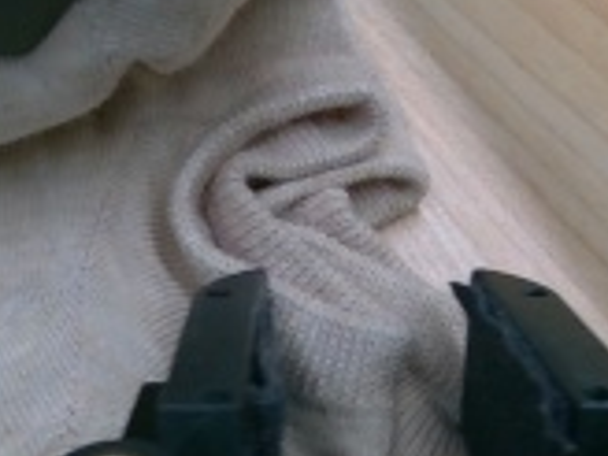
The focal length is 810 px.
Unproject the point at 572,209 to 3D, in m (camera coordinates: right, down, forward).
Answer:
(0.044, -0.003, 0.133)

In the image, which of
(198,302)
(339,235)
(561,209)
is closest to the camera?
(198,302)

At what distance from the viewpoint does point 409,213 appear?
0.419 feet

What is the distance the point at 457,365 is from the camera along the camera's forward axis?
0.096 metres

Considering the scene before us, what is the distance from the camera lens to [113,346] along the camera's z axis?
100 mm

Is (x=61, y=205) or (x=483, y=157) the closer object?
(x=61, y=205)

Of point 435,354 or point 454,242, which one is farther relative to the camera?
point 454,242

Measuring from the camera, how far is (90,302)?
104 mm

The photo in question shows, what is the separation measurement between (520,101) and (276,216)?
5.9 centimetres

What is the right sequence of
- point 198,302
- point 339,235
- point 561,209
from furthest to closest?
point 561,209
point 339,235
point 198,302

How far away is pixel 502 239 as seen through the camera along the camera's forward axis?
129 millimetres

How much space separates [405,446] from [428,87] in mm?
72

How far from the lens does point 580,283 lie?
126mm

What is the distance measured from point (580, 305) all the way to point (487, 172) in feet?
0.088

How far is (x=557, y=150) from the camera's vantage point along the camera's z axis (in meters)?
0.139

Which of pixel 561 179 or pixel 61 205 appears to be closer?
pixel 61 205

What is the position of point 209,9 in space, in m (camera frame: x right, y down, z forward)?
(-0.010, -0.024, 0.089)

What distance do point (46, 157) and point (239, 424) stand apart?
6.3 centimetres

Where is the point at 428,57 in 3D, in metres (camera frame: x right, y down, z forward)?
(0.022, -0.030, 0.147)

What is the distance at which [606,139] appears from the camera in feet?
0.461

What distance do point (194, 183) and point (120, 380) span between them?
0.090 ft

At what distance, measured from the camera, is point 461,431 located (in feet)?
0.291
